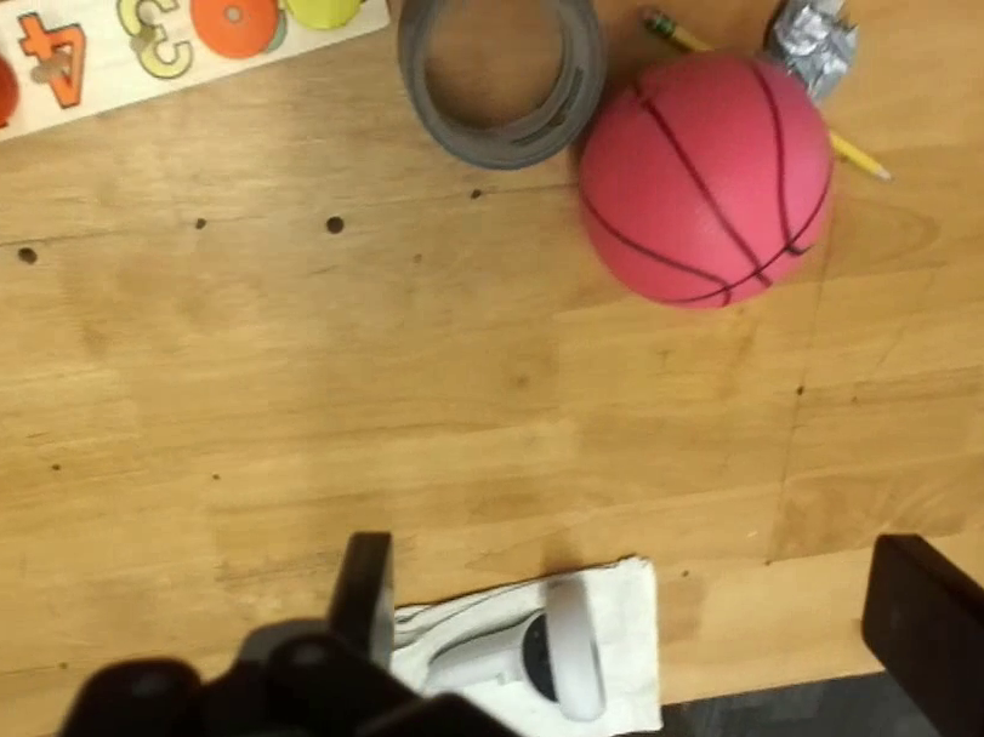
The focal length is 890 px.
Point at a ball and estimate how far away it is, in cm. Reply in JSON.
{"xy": [707, 161], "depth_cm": 38.0}
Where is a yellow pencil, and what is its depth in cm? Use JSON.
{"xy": [858, 155], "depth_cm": 50.0}
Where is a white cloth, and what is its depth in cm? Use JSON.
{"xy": [459, 620], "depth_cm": 64.6}
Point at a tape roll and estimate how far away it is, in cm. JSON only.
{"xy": [507, 147], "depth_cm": 43.4}
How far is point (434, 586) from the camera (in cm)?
64.0
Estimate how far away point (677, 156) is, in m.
0.383
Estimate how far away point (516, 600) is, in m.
0.648
